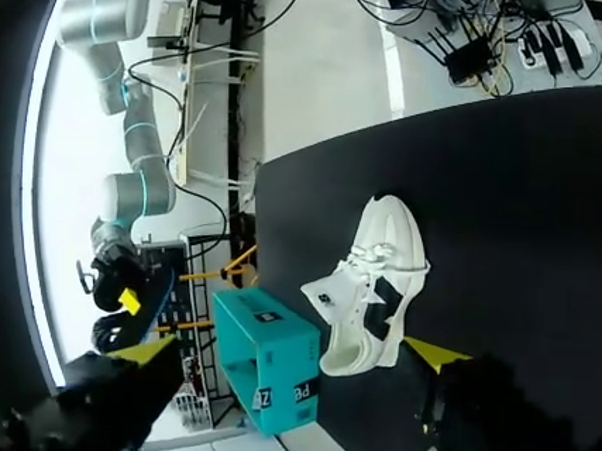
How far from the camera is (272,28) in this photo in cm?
246.1

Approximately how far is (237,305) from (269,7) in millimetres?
2984

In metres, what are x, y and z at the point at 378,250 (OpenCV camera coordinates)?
(0.101, 0.032, 0.379)

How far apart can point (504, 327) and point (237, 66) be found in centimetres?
383.0

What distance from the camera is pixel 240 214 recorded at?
2.69 m

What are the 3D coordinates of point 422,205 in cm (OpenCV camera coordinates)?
(17.2, -3.0, 39.8)

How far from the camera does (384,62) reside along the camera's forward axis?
1.36 m

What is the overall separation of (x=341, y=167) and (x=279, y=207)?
11.53 inches

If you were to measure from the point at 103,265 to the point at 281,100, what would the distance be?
2283mm

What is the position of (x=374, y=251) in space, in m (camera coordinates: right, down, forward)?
(0.097, 0.034, 0.384)

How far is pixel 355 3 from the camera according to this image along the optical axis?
144.8 centimetres

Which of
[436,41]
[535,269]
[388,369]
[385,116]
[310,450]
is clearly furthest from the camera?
[310,450]

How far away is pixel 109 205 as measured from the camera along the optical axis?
1.771ft

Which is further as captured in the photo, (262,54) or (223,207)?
(223,207)

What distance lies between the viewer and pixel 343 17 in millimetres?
1574

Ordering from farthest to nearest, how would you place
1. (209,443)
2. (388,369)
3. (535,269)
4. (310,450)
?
(209,443) > (310,450) > (388,369) > (535,269)

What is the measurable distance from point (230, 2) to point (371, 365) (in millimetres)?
3413

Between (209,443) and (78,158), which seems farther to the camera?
(209,443)

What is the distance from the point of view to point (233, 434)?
284.8 cm

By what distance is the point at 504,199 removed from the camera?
0.29m

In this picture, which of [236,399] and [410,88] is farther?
[236,399]

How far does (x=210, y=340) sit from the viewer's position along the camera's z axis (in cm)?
313.4

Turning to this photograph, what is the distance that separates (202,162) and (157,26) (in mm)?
1881
